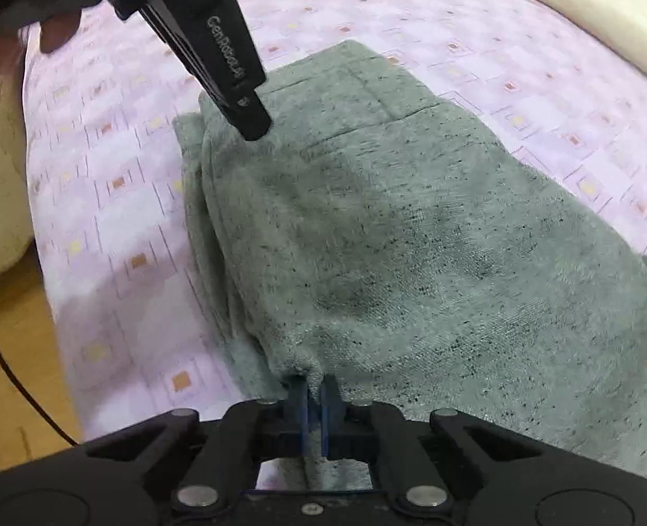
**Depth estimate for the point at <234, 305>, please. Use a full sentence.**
Looking through the camera, the point at <234, 305> is about 165 millimetres away.

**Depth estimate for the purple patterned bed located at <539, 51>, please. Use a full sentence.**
Looking through the camera, the purple patterned bed located at <539, 51> is about 299 millimetres away.

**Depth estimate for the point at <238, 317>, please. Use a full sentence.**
Looking through the camera, the point at <238, 317> is about 160 millimetres away.

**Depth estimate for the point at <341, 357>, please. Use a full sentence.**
Looking through the camera, the point at <341, 357> is about 134 millimetres away.

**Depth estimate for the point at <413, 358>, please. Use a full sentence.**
Looking through the camera, the point at <413, 358> is about 137 millimetres away.

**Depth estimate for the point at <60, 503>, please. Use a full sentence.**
Looking through the camera, the point at <60, 503> is about 42 millimetres away.

